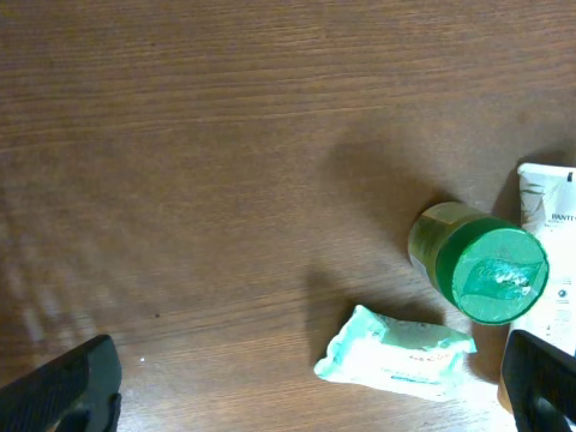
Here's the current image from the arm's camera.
[INFO] farther one between the point at (x=91, y=396) and the point at (x=106, y=292): The point at (x=106, y=292)
[INFO] farther one between the point at (x=454, y=280) and the point at (x=229, y=209): The point at (x=229, y=209)
[INFO] range to the point at (x=178, y=239): 12.2 inches
[INFO] the point at (x=383, y=22) camera range: 10.9 inches
[INFO] estimated depth of the point at (x=383, y=76): 11.3 inches
[INFO] 3D dist the point at (x=383, y=76) to the point at (x=178, y=239): 7.9 inches
[INFO] estimated 3D distance, the point at (x=229, y=209) to the point at (x=91, y=396): 8.7 inches
